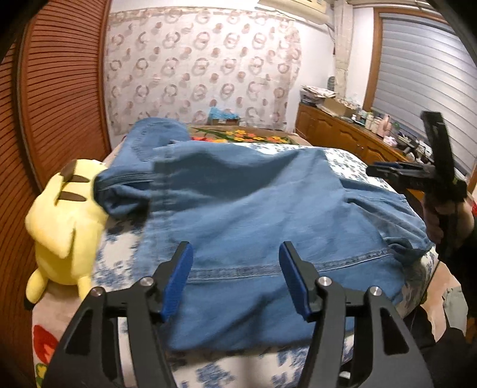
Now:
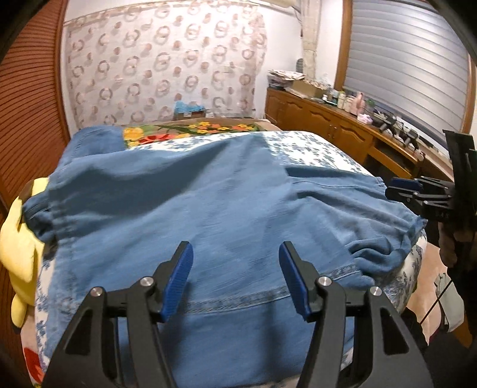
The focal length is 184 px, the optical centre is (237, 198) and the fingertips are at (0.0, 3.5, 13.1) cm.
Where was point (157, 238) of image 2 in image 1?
[253, 218]
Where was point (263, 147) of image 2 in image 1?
[324, 160]
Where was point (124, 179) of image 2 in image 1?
[230, 166]
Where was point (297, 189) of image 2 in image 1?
[348, 195]
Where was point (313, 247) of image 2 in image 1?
[363, 235]
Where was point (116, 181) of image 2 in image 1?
[223, 167]
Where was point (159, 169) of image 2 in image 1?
[256, 164]
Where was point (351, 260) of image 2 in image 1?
[387, 245]
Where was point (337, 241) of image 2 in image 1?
[377, 233]
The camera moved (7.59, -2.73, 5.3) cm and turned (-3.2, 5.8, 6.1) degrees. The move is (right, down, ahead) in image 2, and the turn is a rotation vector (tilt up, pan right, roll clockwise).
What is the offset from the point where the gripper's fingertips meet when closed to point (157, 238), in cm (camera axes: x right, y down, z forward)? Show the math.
Match in image 1: (253, 218)
Lens distortion: too large to triangulate
Estimated depth ≈ 16.3 cm
Right of the camera ≈ -7.7 cm
Down from the camera ≈ 3.9 cm
Offset = (right, down, depth) - fingertips = (-7.7, 3.9, 16.3) - (0.0, 3.5, 13.1) = (-7.7, 0.4, 3.2) cm
Between the fingers? no
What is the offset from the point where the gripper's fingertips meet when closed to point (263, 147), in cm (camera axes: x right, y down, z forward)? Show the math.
Match in image 1: (324, 160)
Lens distortion: too large to triangulate
Estimated depth ≈ 24.6 cm
Right of the camera ≈ 3.5 cm
Down from the camera ≈ -7.0 cm
Offset = (right, down, depth) - fingertips = (3.5, -7.0, 24.6) - (0.0, 3.5, 13.1) = (3.5, -10.5, 11.5) cm
Between the fingers? no
